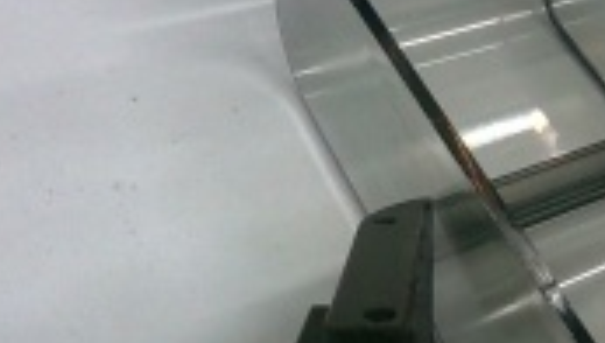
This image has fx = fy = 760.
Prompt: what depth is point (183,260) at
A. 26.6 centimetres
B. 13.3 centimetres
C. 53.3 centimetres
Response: B.

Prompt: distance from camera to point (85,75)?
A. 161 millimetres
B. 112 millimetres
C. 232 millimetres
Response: A.

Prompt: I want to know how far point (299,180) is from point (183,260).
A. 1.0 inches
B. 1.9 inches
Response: A.

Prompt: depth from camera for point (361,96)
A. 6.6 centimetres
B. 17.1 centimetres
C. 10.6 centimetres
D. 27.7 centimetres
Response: C.

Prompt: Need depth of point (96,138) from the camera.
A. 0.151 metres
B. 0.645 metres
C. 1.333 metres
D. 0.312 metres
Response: A.

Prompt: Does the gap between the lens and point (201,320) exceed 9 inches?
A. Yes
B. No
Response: B.

